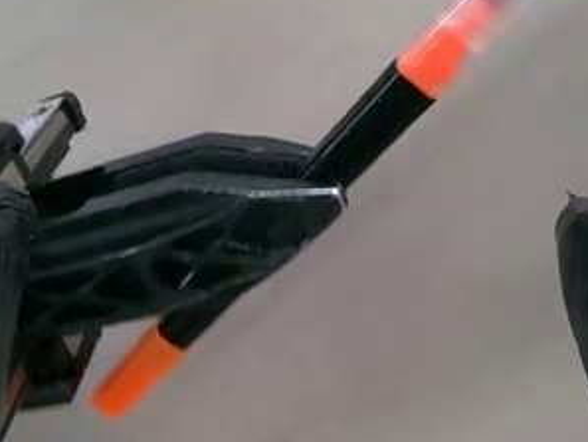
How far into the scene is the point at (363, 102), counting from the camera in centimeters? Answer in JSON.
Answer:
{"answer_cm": 14}
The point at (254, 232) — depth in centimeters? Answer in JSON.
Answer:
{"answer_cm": 14}
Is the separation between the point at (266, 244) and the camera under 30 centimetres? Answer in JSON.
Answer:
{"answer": true}
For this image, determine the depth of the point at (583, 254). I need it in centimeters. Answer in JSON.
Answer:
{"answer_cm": 10}
